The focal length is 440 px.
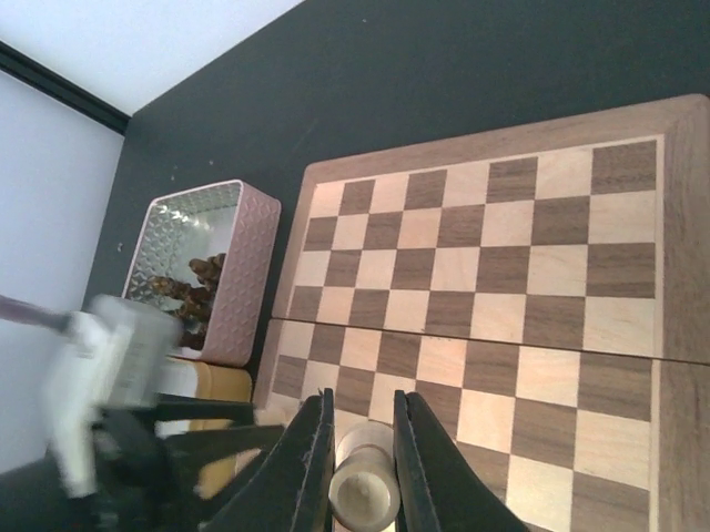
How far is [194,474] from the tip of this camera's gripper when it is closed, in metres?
0.138

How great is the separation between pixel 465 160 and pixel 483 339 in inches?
4.93

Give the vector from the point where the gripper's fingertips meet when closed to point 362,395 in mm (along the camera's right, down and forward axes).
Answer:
(5, 52, 195)

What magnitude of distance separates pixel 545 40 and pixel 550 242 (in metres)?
0.172

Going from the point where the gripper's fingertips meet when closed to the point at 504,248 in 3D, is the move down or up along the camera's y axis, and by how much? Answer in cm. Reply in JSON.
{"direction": "up", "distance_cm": 4.4}

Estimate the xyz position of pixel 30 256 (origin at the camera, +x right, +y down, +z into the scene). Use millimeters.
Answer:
(-500, -17, 671)

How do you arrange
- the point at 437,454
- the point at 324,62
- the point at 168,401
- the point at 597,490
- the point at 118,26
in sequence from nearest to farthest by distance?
the point at 437,454
the point at 597,490
the point at 168,401
the point at 324,62
the point at 118,26

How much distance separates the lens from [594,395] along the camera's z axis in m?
0.213

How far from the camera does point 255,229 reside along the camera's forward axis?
41.0cm

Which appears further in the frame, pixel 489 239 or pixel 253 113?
pixel 253 113

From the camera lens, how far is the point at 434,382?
26.4 centimetres

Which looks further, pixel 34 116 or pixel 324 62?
pixel 34 116

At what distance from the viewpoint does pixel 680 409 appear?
192mm

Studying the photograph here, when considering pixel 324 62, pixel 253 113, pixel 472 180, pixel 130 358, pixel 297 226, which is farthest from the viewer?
pixel 253 113

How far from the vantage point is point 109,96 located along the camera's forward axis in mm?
777

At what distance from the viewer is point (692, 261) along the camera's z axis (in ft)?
0.677

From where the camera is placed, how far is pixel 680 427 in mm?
191

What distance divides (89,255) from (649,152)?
0.796 m

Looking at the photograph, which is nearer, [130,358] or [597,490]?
[130,358]

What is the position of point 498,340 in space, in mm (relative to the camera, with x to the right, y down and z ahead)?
(85, 42, 249)

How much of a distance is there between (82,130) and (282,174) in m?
0.532

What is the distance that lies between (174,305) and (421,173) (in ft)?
1.059

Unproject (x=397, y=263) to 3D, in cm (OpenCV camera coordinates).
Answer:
(3.3, -0.3, 30.6)

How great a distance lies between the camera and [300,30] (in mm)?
527

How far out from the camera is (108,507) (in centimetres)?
16.2

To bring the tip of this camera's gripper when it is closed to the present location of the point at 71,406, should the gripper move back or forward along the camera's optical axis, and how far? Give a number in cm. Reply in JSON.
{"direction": "forward", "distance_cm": 7.1}

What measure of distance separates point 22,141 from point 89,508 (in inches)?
28.54
